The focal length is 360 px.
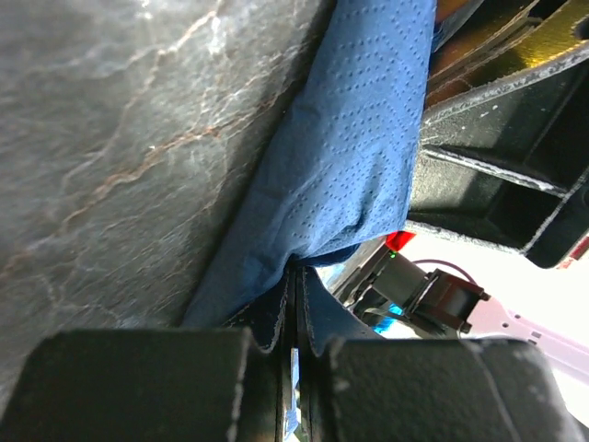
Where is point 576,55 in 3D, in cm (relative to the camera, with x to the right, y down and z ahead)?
(6.4, -3.8, 8.2)

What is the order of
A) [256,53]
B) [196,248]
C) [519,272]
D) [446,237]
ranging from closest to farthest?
[256,53], [196,248], [446,237], [519,272]

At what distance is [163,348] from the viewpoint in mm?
33

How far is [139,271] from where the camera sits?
0.072 m

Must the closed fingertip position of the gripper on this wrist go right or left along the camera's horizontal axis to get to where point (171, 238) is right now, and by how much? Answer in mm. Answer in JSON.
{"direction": "left", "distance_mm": 25}

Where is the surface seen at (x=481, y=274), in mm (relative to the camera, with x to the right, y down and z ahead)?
(371, 107, 730)

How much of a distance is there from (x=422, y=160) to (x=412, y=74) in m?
0.024

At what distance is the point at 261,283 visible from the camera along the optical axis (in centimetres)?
9.8

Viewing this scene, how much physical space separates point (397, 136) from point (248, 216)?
1.61 inches

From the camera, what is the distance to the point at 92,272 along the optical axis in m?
0.061

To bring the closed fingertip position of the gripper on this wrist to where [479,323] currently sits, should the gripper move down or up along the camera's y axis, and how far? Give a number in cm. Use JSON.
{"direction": "down", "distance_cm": 9.8}

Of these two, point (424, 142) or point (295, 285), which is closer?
point (424, 142)

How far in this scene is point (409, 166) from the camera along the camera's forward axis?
93mm

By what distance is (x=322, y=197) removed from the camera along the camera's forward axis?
0.088m

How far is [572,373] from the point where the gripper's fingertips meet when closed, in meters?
0.355

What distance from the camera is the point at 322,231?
0.096 m

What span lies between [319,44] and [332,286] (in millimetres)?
285

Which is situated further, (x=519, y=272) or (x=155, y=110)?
(x=519, y=272)

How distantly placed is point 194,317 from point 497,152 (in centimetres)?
10.0

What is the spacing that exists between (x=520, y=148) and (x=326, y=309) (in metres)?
0.077

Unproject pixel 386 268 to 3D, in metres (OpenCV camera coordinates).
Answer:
(0.116, 0.062, 0.481)

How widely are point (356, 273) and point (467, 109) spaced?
36.9 cm

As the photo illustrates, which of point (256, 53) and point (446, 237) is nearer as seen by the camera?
point (256, 53)

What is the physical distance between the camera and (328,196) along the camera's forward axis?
0.088 metres

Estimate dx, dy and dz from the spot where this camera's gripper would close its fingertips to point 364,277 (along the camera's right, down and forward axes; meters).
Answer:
(0.085, 0.052, 0.311)

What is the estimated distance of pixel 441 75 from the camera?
0.308ft

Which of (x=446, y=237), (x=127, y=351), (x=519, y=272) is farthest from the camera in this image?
(x=519, y=272)
